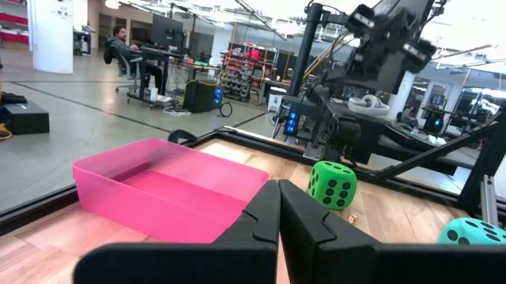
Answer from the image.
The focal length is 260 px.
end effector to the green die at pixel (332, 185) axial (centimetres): 35
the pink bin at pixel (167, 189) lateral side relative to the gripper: left
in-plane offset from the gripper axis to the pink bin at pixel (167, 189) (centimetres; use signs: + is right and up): (-17, -18)
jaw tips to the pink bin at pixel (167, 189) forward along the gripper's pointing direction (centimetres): 31
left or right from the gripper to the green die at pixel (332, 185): right
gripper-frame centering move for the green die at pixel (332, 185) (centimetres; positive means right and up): (14, -19)
